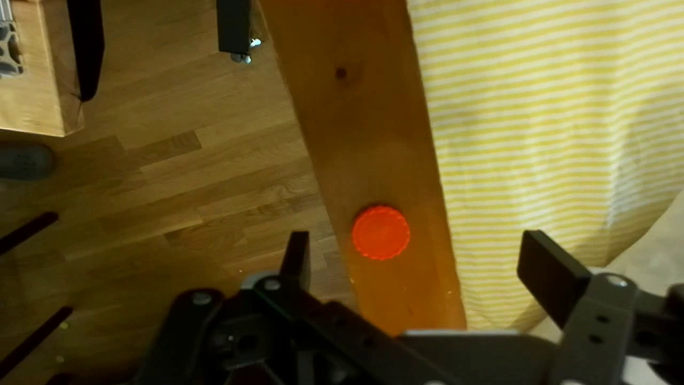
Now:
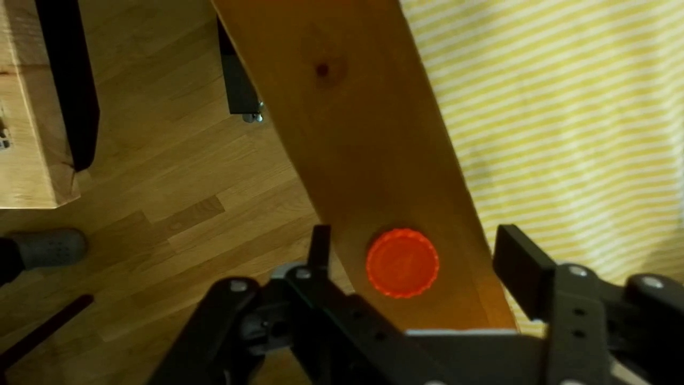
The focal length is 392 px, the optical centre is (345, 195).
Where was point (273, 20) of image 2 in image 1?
[308, 26]
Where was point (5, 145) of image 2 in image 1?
[19, 71]
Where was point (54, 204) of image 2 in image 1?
[62, 133]
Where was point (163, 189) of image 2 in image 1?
[140, 117]
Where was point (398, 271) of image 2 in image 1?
[376, 239]
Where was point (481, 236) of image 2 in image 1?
[445, 219]
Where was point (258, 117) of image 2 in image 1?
[247, 59]
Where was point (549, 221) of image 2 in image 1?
[501, 209]
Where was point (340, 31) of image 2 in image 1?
[361, 44]
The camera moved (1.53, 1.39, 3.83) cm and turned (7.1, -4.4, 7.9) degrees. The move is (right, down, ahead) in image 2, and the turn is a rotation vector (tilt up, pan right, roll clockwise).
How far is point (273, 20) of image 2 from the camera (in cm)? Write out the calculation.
Same point in image 1: (308, 26)
Lens distortion: small
With the camera's turn undone = (308, 26) rotated by (-7.1, 4.4, -7.9) degrees = (321, 86)
Parallax in y = 86 − 20 = 66 px
Pixels from centre = 86 − 195 = -109 px
Depth = (focal length × move down − pixels from centre × move ahead) ÷ parallax = (392 × 1.39 − (-109) × 3.83) ÷ 66 = (544.88 − (-417.47)) ÷ 66 = 962.35 ÷ 66 = 14.6 cm
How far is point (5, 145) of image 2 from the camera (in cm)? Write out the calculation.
Same point in image 1: (19, 71)
Lens distortion: small
With the camera's turn undone = (19, 71) rotated by (-7.1, 4.4, -7.9) degrees = (64, 168)
Parallax in x = 64 − 5 = 59 px
Pixels from centre = 64 − 345 = -281 px
Depth = (focal length × move right − pixels from centre × move ahead) ÷ parallax = (392 × 1.53 − (-281) × 3.83) ÷ 59 = (599.76 − (-1076.23)) ÷ 59 = 1675.99 ÷ 59 = 28.4 cm
